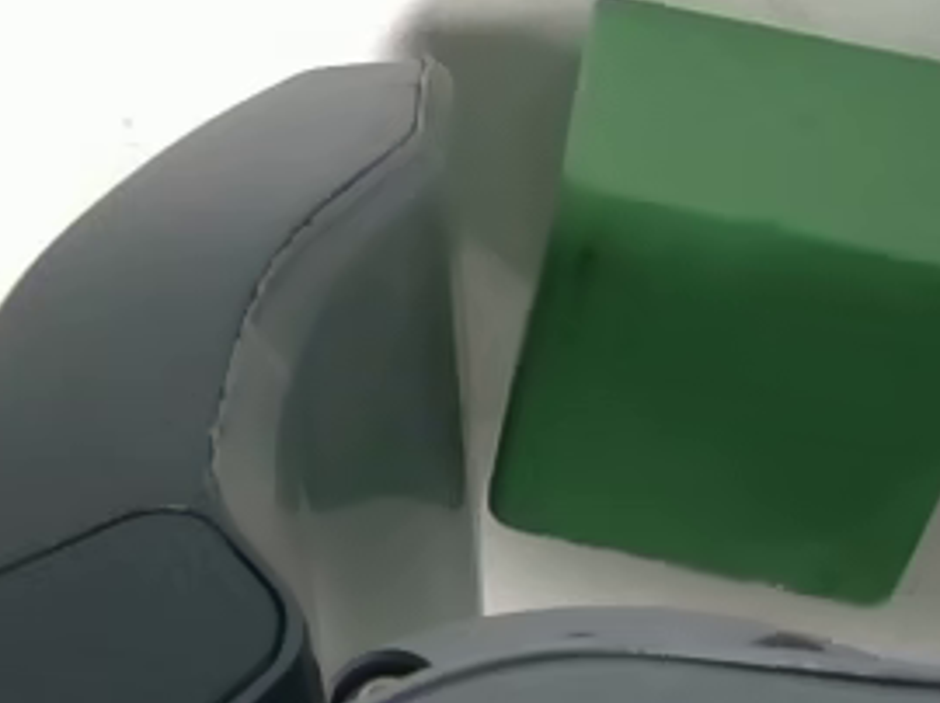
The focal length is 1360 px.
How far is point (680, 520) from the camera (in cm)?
12.5
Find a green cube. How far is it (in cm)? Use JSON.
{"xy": [785, 294], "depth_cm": 11.2}
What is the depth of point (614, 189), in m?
0.112
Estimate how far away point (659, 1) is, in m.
0.143
